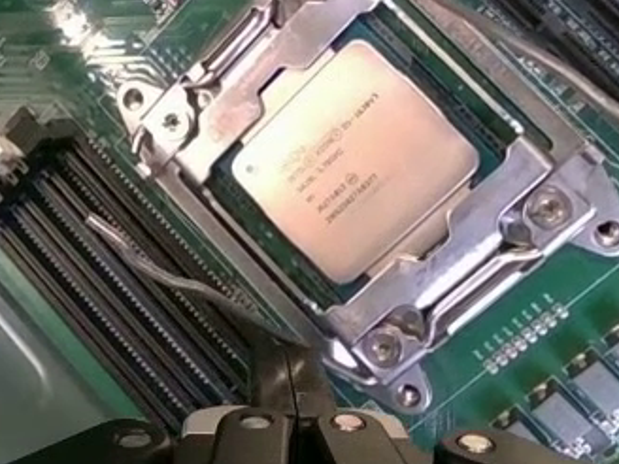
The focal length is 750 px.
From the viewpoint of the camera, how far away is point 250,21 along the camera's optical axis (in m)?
0.162

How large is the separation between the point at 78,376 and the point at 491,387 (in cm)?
10.2

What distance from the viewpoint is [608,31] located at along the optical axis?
151 millimetres

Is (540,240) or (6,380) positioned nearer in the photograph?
(540,240)

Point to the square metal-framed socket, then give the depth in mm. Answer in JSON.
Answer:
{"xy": [187, 110], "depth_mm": 169}

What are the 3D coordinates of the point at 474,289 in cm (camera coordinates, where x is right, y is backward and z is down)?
(3.5, -16.5, 1.2)

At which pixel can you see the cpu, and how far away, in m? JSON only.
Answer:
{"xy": [365, 165], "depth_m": 0.162}

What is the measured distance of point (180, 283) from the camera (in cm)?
18.1

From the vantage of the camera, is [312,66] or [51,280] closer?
[312,66]

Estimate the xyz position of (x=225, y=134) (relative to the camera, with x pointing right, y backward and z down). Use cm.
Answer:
(-1.9, -16.6, -2.2)

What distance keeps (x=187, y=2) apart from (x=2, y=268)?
0.085 metres

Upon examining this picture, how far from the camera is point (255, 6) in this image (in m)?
0.161

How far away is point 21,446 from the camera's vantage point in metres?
0.172

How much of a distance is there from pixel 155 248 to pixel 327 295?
0.044m

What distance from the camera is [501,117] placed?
16.0 cm

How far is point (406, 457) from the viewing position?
96 mm

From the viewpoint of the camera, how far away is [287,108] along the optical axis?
0.162 metres

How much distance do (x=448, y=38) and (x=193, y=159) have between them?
62 mm
